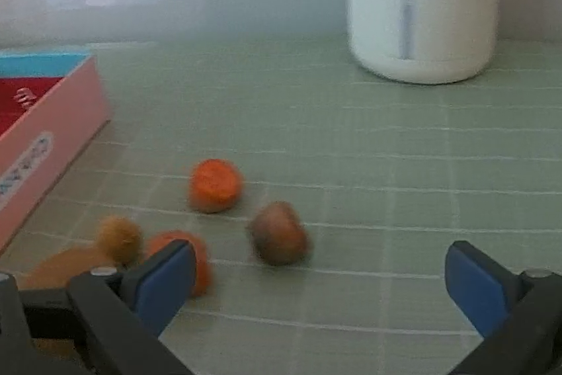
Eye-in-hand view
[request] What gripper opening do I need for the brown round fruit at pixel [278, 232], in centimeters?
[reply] Approximately 2.7 cm.
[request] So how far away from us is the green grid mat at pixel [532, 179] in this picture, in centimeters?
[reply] The depth is 29.3 cm.
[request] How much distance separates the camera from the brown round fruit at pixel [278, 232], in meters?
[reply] 0.231 m.
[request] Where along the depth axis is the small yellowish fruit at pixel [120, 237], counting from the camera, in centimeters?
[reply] It's about 23.8 cm away.
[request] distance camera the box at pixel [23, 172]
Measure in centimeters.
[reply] The depth is 27.4 cm.
